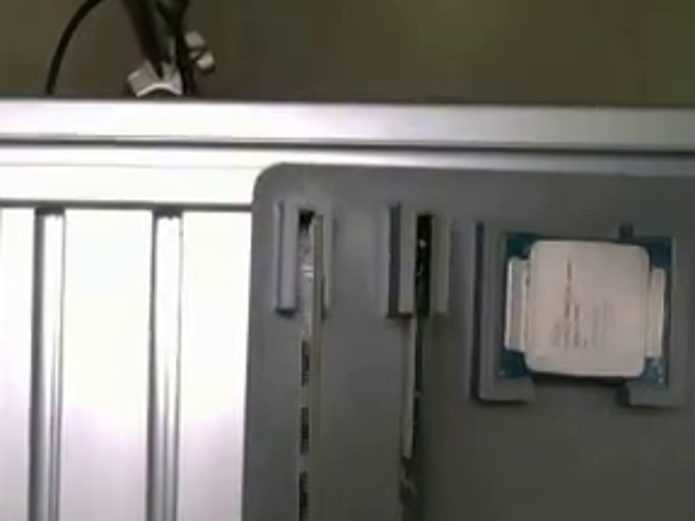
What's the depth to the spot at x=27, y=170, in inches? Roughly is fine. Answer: 12 inches.
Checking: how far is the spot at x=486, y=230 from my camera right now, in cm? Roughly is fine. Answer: 31 centimetres.
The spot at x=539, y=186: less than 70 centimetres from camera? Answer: Yes.
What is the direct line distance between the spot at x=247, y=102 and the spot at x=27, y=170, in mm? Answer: 78 millimetres.
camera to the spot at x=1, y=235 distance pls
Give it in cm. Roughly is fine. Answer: 31 centimetres.
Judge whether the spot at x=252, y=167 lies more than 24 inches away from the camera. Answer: No.
